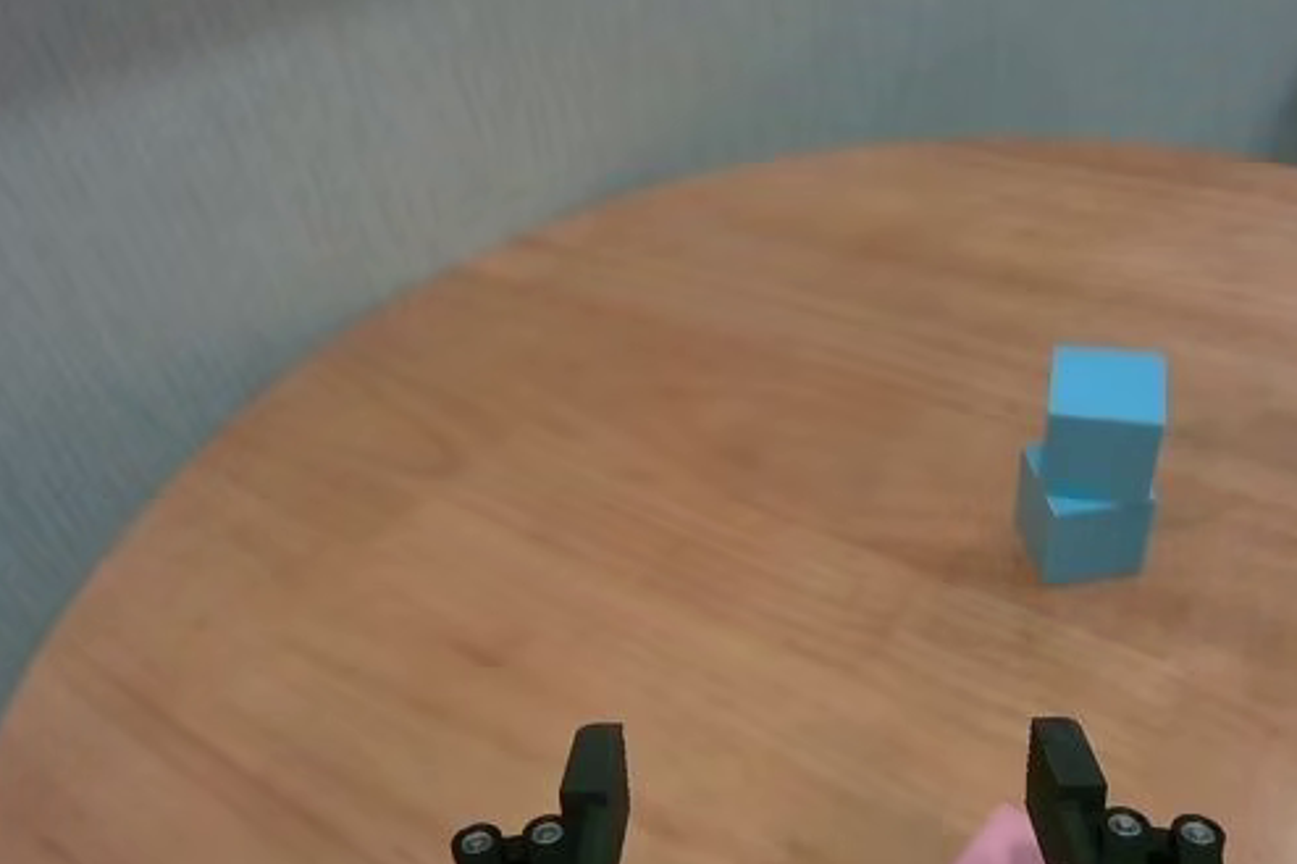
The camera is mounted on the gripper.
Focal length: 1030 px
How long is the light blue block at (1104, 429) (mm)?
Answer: 42 millimeters
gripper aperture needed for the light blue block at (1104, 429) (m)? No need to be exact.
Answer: 0.03 meters
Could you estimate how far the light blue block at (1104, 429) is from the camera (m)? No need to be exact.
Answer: 0.27 meters
